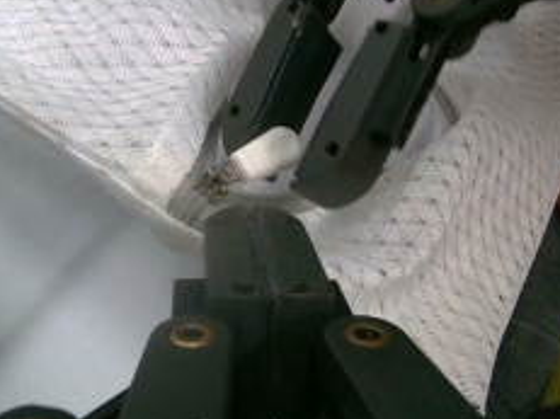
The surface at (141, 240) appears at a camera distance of six inches.
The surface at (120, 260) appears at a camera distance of six inches.
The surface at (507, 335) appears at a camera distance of ten inches.
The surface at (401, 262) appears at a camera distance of six inches.
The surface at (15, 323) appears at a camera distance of five inches.
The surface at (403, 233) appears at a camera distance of six inches.
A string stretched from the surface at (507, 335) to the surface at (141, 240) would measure seven inches.
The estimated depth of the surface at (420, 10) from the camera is five inches.
